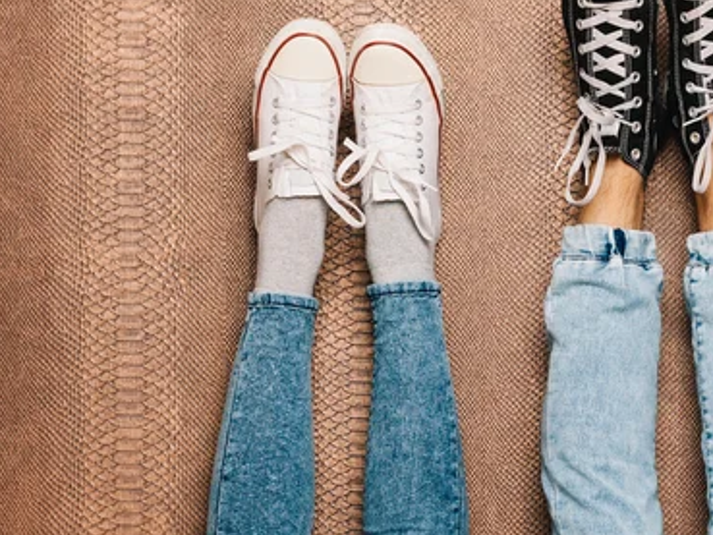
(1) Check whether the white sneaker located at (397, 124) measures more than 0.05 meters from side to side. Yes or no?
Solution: yes
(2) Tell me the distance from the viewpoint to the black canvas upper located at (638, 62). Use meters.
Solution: 1.481 meters
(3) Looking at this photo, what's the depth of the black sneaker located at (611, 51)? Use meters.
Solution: 1.480 meters
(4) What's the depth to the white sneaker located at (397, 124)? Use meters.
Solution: 1.481 meters
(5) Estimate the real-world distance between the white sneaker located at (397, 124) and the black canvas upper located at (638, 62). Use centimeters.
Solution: 25.1 centimeters
